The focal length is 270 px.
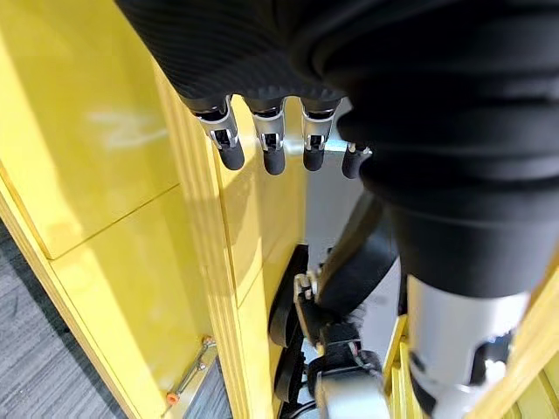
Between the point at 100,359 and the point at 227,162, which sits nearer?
the point at 227,162

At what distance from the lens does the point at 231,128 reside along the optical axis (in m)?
0.149

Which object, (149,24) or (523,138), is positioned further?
(149,24)

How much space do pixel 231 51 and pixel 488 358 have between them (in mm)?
105

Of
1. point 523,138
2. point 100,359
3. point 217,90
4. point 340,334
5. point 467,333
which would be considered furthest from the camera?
point 100,359

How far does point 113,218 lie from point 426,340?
0.422m

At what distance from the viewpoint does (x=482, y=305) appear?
61mm

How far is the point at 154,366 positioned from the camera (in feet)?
1.749

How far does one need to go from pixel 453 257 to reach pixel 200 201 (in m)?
0.247

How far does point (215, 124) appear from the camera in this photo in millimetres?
137

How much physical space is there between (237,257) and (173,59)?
273mm

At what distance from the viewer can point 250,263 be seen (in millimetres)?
385

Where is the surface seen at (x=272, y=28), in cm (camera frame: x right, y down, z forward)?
(-0.3, -4.4, 6.2)

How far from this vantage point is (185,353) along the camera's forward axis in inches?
25.11

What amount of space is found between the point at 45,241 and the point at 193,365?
1.675 ft

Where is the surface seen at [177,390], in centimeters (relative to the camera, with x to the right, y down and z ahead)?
(-24.9, 38.2, 63.3)

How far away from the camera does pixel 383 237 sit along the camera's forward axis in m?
0.258

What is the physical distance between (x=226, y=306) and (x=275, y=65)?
33.6 cm

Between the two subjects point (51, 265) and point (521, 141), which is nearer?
point (521, 141)

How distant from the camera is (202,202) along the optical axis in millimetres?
272

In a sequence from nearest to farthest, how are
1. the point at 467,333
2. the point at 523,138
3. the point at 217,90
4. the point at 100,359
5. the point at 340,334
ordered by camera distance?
1. the point at 523,138
2. the point at 467,333
3. the point at 217,90
4. the point at 340,334
5. the point at 100,359

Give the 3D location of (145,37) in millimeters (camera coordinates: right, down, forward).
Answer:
(-39, -53, 77)

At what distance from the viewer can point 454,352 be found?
70 mm
